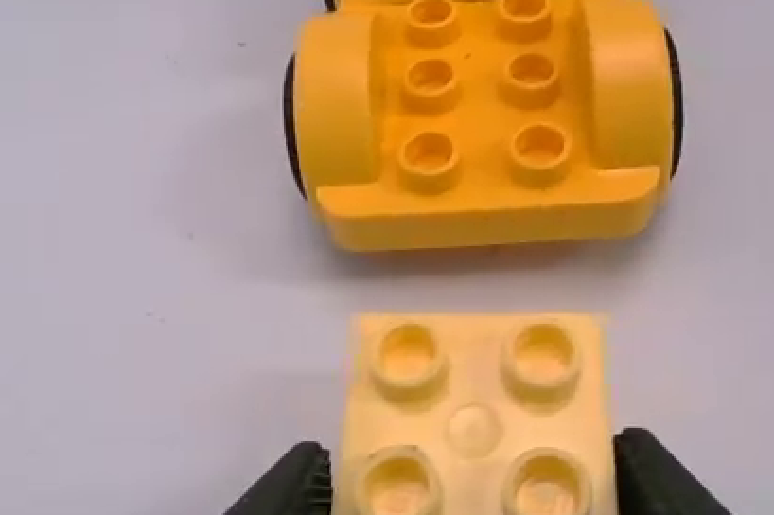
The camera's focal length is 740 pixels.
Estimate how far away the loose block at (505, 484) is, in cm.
8.2
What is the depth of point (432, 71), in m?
0.121
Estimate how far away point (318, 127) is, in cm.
11.0
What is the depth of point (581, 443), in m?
0.085
